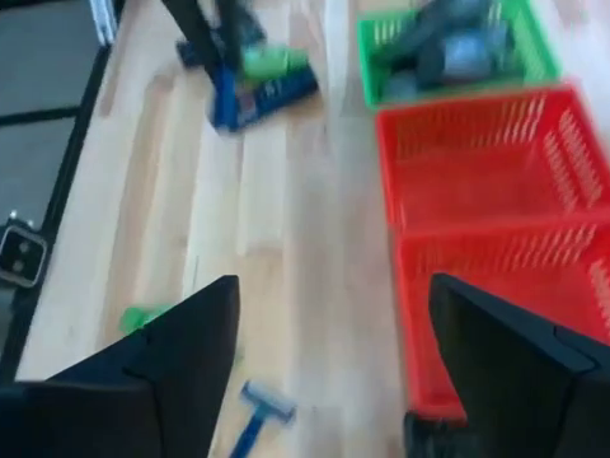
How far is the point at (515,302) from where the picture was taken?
Roughly 304 millimeters from the viewpoint.
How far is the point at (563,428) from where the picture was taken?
Roughly 65 millimeters from the viewpoint.
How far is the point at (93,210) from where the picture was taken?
Roughly 411 millimeters from the viewpoint.
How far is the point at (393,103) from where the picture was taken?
Roughly 333 millimeters from the viewpoint.
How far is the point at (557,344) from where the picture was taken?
Roughly 70 millimeters from the viewpoint.
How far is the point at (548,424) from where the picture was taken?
Roughly 69 millimeters from the viewpoint.
